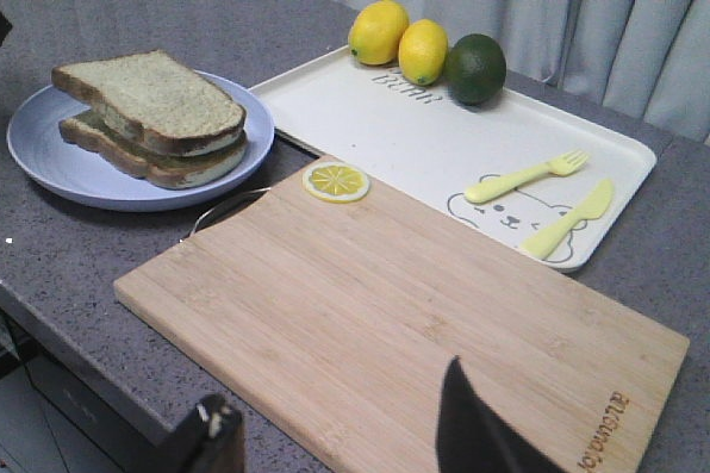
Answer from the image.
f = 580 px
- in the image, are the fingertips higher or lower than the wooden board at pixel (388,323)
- Lower
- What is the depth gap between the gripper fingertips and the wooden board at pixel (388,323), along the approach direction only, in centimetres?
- 26.2 centimetres
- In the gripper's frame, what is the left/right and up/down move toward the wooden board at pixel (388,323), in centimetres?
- Right: 3.8 centimetres, down: 10.1 centimetres
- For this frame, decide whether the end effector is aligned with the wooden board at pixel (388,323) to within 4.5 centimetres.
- No
